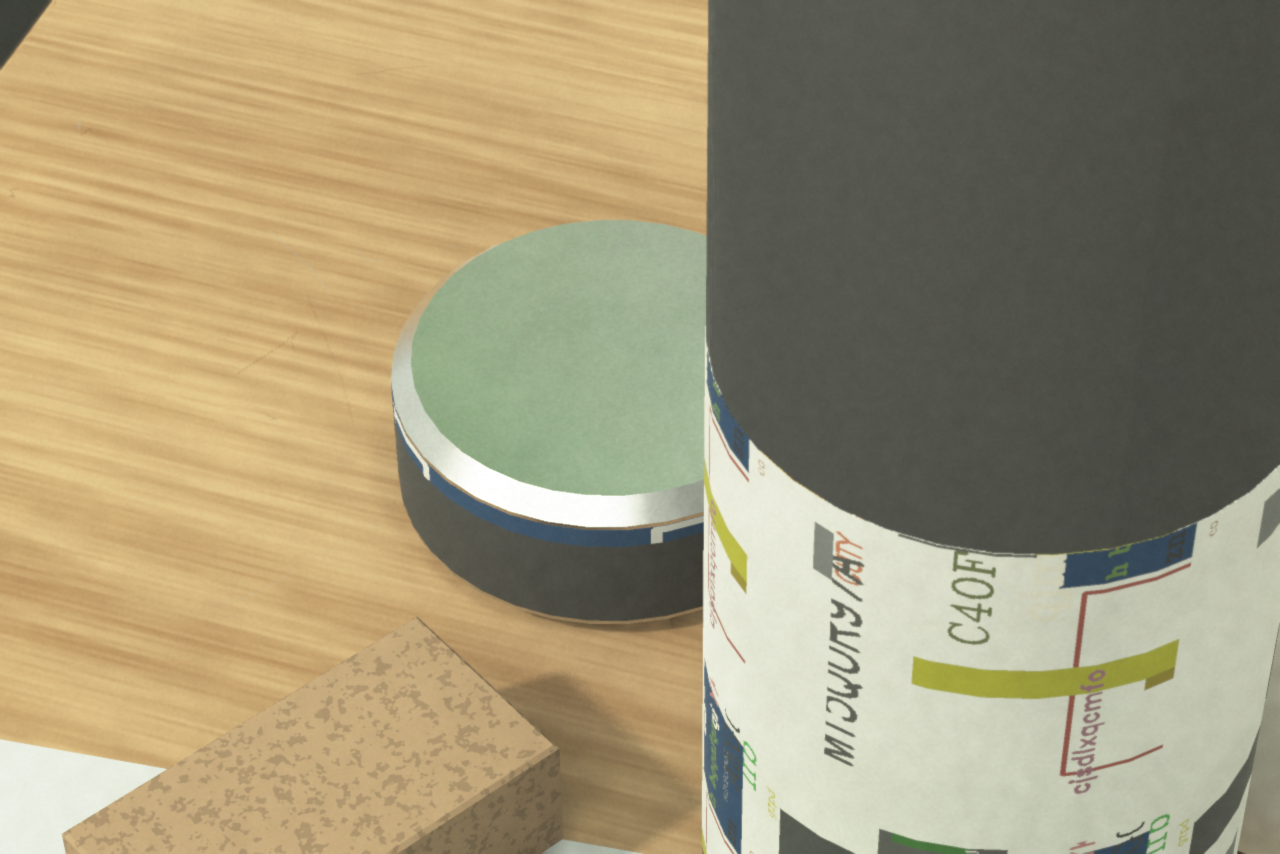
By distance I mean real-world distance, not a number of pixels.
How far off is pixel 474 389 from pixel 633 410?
31 millimetres

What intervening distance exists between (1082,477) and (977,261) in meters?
0.04

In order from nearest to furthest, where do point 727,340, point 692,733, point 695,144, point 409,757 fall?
1. point 727,340
2. point 409,757
3. point 692,733
4. point 695,144

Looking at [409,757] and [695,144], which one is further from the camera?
[695,144]

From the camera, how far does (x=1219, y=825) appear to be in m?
0.53

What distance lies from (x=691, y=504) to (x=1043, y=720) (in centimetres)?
16.2

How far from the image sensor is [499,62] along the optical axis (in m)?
0.78

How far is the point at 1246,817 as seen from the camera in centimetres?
61.1

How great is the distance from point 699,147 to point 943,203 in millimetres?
342

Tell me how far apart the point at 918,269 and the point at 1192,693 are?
0.317ft

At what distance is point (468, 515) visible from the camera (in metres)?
0.65

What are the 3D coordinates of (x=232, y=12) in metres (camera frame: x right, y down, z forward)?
(-0.094, -0.096, 0.794)

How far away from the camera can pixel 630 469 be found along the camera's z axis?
2.097ft

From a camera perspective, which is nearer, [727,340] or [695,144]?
[727,340]

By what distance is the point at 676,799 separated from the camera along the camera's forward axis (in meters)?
0.63

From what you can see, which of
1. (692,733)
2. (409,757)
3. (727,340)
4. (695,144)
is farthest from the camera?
(695,144)

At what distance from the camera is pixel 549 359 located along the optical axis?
25.99 inches

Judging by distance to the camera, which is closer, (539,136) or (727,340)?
(727,340)

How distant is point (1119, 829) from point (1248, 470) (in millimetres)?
69

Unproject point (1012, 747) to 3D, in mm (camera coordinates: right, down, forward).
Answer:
(53, 45, 487)

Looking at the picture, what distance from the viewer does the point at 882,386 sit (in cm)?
44.5

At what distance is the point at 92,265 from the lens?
2.403ft

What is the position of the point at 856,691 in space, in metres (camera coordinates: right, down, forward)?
(0.031, 0.038, 0.489)
